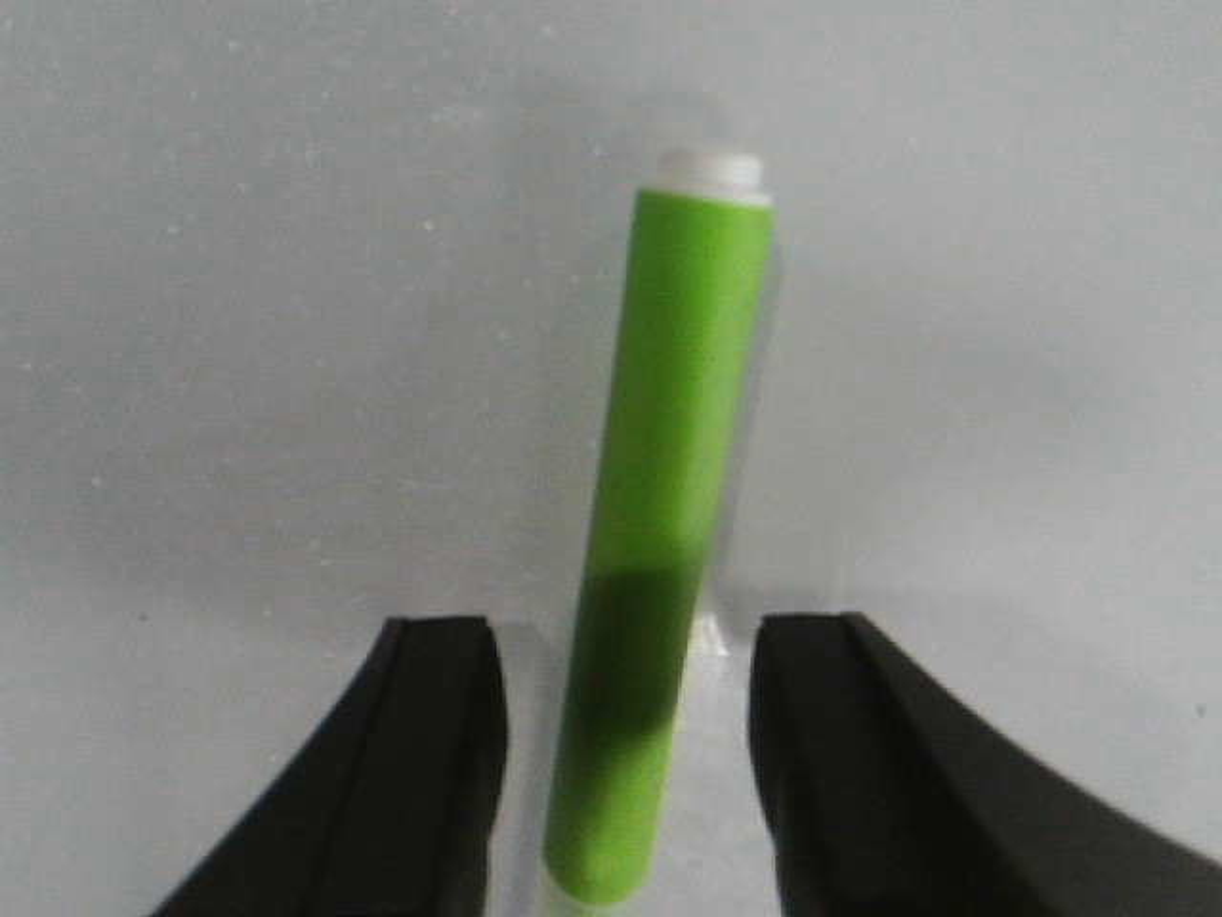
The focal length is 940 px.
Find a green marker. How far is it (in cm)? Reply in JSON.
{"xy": [701, 220], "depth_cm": 9.9}
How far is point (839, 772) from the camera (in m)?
0.086
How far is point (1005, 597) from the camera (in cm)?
13.0
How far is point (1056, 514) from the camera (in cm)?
12.7
